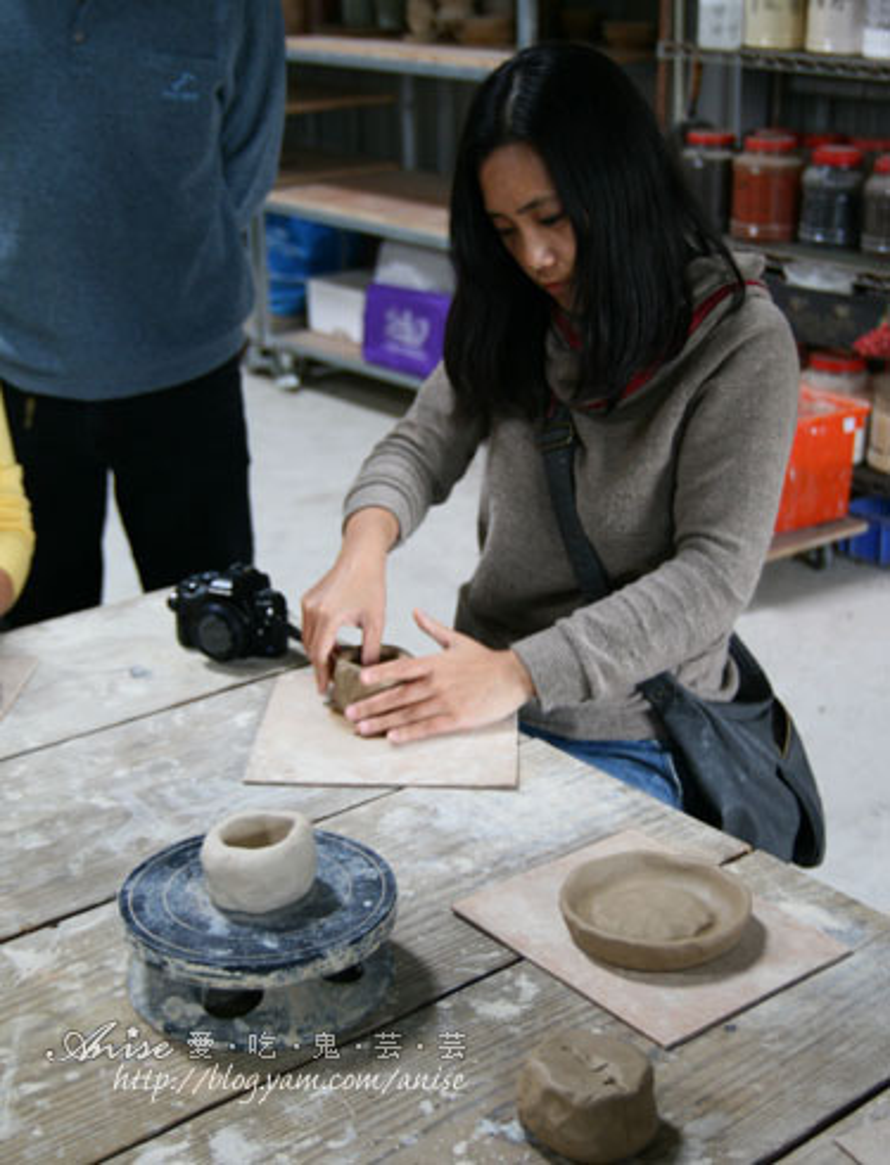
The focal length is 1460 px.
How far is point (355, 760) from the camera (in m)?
1.265
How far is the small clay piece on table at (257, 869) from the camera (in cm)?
93.4
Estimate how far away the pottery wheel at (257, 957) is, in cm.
93.4
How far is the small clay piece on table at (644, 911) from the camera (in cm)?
101.2
